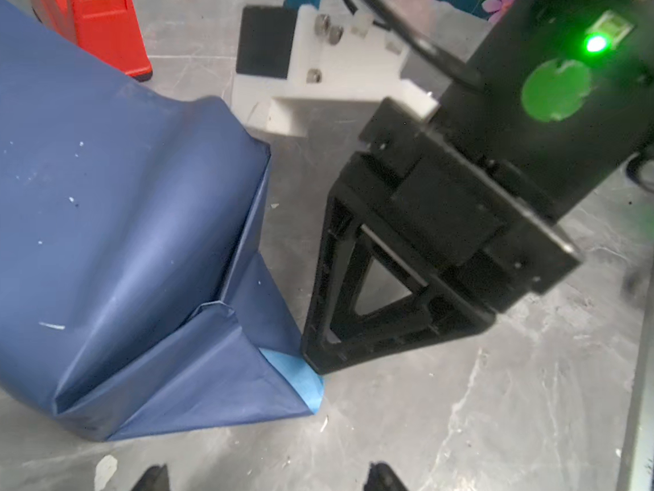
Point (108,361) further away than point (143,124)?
No.
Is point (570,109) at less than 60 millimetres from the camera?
No.
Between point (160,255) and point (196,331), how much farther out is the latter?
About 23 millimetres.
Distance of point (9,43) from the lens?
About 187 millimetres.
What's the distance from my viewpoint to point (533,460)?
About 202 millimetres.
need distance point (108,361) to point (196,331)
About 41 millimetres.
